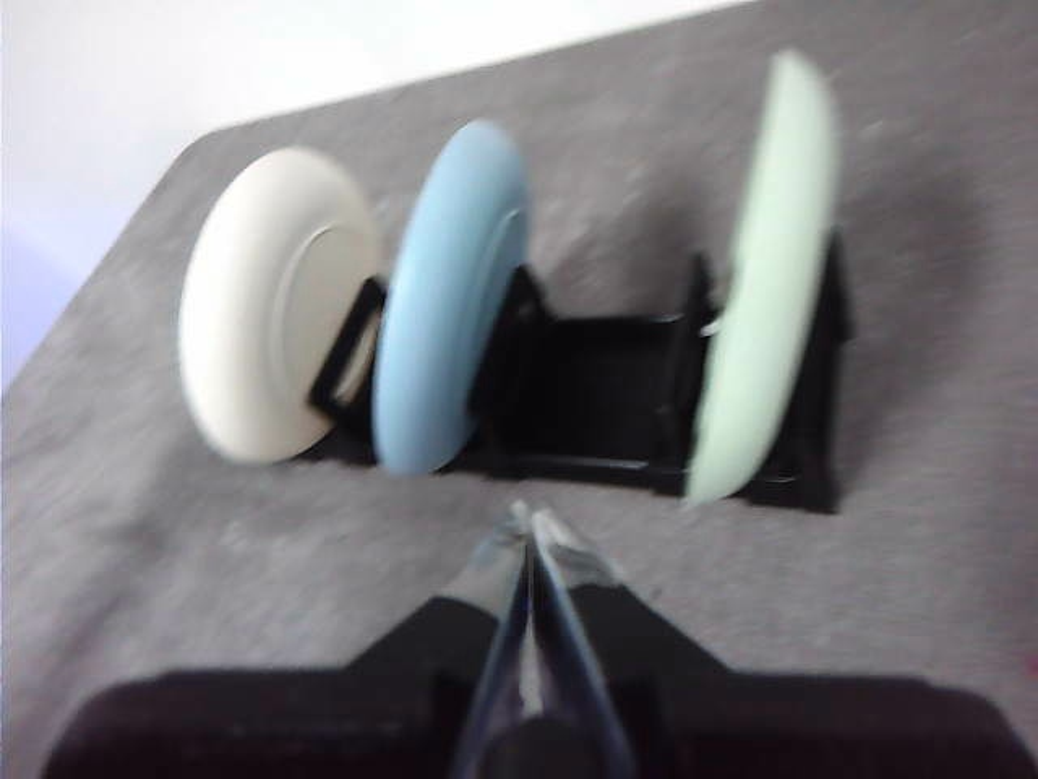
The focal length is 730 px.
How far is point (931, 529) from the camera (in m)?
0.335
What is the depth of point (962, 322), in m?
0.385
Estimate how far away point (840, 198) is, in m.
0.466
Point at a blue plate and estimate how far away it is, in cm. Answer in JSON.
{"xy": [463, 250], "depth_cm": 32.2}
